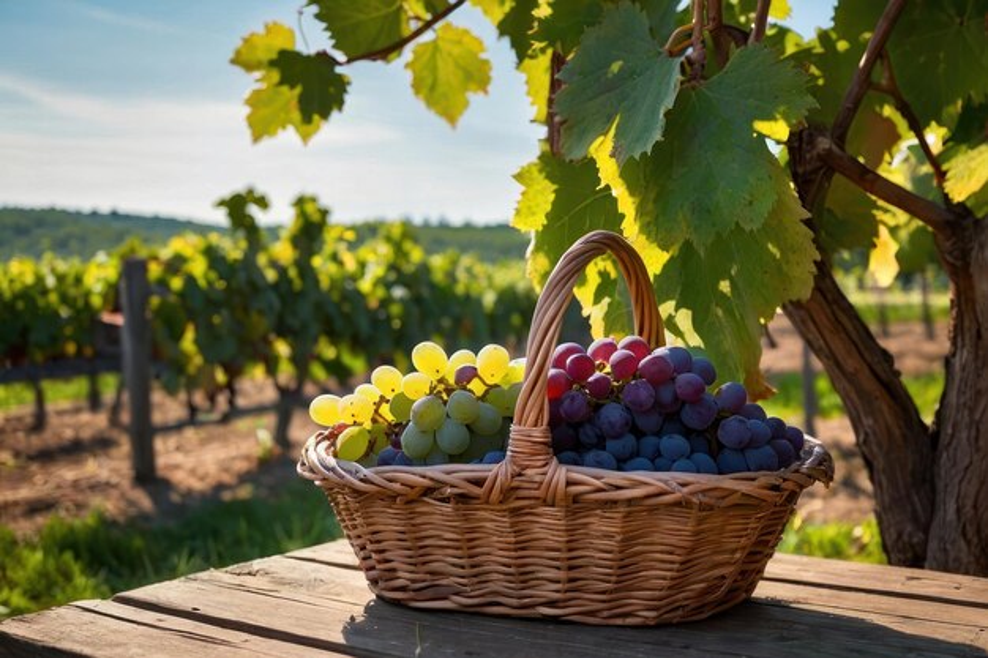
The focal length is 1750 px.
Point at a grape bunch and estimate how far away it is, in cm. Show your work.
Pixel: (658, 412)
Edge pixels: (548, 387), (800, 447)
Size in pixels = √((800 − 548)² + (447 − 387)²) = 259 px
Real size ≈ 20.1 cm
Depth = focal length × real size ÷ size in pixels = 1750 × 20.1 ÷ 259 = 135.8 cm
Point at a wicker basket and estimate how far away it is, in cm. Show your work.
Pixel: (564, 512)
Edge pixels: (336, 512), (829, 478)
Size in pixels = √((829 − 336)² + (512 − 478)²) = 494 px
Real size ≈ 37.8 cm
Depth = focal length × real size ÷ size in pixels = 1750 × 37.8 ÷ 494 = 133.9 cm
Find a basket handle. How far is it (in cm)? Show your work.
Pixel: (550, 329)
Edge pixels: (508, 458), (622, 237)
Size in pixels = √((622 − 508)² + (458 − 237)²) = 249 px
Real size ≈ 18.6 cm
Depth = focal length × real size ÷ size in pixels = 1750 × 18.6 ÷ 249 = 130.7 cm
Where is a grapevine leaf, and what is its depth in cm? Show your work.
Pixel: (737, 291)
Edge pixels: (695, 343), (796, 218)
Size in pixels = √((796 − 695)² + (343 − 218)²) = 161 px
Real size ≈ 13.4 cm
Depth = focal length × real size ÷ size in pixels = 1750 × 13.4 ÷ 161 = 145.7 cm
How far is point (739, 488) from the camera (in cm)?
129.5
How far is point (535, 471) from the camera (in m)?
1.29
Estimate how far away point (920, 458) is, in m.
1.74
